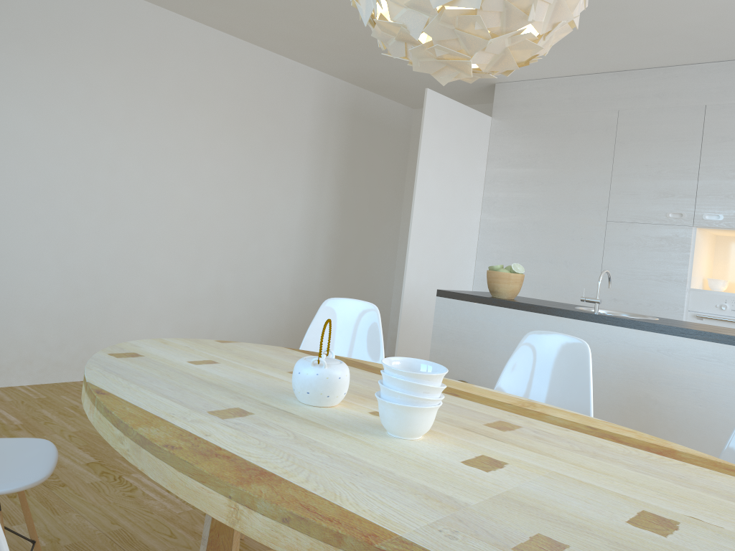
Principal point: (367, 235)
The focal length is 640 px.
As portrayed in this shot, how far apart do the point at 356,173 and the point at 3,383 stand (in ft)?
11.6

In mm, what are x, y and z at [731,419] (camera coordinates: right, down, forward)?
(1480, 749, 2586)

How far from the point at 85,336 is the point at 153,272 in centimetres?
65

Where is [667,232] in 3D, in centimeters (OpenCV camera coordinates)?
(213, -2, 451)

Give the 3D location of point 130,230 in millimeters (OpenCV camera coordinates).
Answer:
(-1699, -34, 4565)

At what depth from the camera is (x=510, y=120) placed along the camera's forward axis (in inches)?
214

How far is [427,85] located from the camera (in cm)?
590

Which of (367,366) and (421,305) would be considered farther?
(421,305)

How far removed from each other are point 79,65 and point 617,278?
13.3 ft

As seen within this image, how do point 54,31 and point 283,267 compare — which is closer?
point 54,31

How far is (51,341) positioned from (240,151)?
2.02m

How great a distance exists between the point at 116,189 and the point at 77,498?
2.44m

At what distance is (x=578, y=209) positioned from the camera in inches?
195

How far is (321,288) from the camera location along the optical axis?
19.8 ft

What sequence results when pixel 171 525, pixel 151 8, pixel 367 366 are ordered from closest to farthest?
1. pixel 367 366
2. pixel 171 525
3. pixel 151 8

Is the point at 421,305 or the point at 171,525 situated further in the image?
the point at 421,305

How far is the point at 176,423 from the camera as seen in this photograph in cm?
131

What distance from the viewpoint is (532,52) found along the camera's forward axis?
5.02ft

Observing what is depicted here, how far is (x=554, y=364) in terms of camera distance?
2361 mm

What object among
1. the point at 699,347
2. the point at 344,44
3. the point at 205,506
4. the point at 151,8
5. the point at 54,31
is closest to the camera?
the point at 205,506

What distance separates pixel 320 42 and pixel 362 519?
178 inches

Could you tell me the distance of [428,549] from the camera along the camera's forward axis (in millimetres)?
879

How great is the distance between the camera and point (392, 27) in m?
1.53
